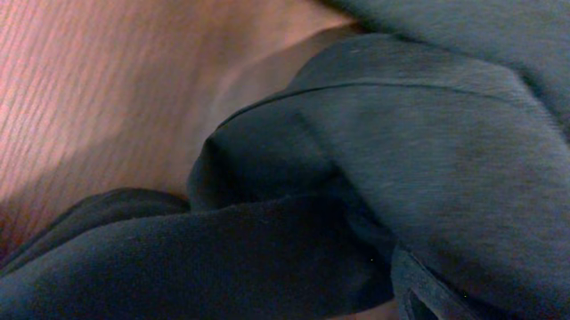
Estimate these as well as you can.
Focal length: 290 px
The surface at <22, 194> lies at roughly 13 cm from the camera.
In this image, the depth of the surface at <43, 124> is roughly 13 cm.
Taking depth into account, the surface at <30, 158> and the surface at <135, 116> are 5 cm apart.
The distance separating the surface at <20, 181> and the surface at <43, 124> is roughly 3 cm.
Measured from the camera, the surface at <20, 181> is 13 cm away.
